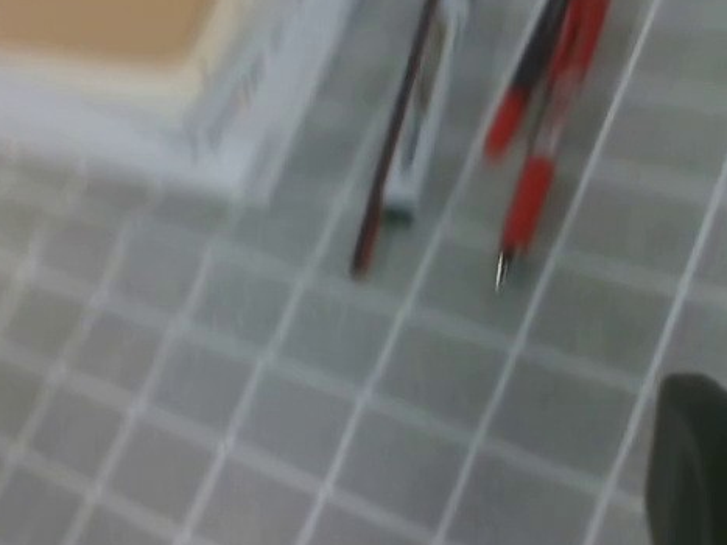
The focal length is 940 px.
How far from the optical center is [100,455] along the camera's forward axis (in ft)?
1.324

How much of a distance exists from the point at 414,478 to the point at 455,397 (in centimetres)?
3.3

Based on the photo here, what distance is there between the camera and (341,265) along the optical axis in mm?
393

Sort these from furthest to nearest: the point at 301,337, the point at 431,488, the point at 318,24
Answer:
the point at 318,24 > the point at 301,337 > the point at 431,488

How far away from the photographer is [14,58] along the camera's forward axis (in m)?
0.419

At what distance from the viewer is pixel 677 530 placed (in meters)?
0.106

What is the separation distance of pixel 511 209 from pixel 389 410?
9.1cm

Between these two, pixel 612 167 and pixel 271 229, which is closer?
pixel 612 167

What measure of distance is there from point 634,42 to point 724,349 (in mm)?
136

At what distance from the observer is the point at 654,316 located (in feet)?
1.098

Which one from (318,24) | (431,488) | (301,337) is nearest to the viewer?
(431,488)

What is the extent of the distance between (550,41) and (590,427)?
0.533 feet

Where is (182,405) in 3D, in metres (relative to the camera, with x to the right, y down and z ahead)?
(-0.076, 0.056, 0.397)

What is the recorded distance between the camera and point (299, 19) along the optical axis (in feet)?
1.386

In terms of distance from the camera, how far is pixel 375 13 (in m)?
0.444

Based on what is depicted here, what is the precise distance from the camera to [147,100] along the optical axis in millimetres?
389

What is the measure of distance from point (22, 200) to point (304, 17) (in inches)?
6.91

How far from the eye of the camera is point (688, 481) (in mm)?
101

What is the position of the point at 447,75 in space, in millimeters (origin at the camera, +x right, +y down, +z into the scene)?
(36, -85, 403)

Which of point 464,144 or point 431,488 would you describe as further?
point 464,144

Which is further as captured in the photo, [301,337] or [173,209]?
[173,209]

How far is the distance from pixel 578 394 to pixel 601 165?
93mm

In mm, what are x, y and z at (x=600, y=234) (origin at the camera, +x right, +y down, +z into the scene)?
(89, -14, 355)
